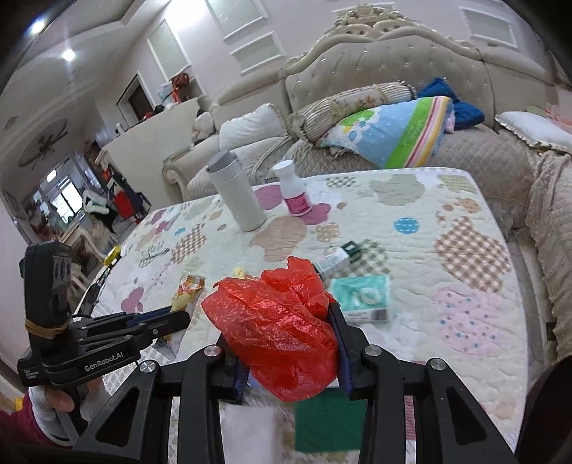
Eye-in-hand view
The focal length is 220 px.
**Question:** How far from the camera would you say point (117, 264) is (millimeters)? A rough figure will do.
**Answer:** I'd say 674 mm.

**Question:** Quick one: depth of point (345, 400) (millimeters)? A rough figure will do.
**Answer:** 161 mm.

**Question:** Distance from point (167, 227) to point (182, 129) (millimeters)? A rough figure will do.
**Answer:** It's about 1530 mm.

